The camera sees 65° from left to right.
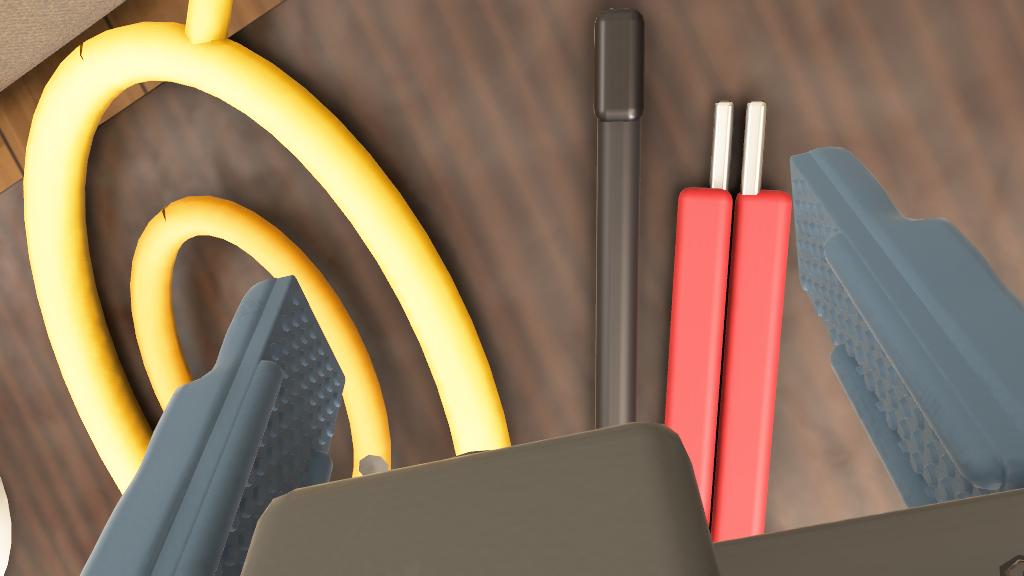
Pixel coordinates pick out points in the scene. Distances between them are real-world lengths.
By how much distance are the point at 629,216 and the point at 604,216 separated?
0.010 metres

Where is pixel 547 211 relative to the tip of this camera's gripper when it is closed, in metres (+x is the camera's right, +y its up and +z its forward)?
(0.008, 0.031, 0.194)

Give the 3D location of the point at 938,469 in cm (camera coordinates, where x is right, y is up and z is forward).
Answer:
(5.4, -2.3, 10.2)

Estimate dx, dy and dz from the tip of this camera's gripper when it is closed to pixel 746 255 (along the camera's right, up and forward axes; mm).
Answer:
(88, 11, 168)

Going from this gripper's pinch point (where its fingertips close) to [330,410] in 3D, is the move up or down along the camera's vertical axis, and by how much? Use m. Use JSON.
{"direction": "down", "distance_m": 0.026}

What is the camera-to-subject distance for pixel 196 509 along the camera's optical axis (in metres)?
0.108

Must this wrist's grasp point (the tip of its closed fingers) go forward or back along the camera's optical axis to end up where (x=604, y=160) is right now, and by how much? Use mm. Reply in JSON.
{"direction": "forward", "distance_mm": 171}

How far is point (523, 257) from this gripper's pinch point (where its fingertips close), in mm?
200

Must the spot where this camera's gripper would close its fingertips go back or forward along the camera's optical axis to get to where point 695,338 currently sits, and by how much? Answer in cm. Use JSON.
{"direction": "forward", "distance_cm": 17.6}

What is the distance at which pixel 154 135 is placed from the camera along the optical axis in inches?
15.26

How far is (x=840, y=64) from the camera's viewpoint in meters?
0.317

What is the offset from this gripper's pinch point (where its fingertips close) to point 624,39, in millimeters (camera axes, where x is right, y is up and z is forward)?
(37, 95, 158)

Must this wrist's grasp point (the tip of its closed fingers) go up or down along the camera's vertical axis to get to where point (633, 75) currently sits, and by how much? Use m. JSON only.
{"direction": "up", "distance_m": 0.082}

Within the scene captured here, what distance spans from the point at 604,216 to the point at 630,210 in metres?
0.011

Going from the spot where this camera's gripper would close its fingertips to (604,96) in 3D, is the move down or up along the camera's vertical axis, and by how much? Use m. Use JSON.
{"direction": "up", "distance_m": 0.074}

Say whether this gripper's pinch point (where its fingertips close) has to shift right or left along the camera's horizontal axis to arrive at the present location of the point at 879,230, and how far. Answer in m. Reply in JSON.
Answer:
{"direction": "right", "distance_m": 0.046}

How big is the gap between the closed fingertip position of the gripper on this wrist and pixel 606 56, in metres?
0.186

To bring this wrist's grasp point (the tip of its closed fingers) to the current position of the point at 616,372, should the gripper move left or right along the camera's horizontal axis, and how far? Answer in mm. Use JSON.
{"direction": "right", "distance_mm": 37}

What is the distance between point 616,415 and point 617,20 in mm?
162

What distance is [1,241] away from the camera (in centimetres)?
41.6
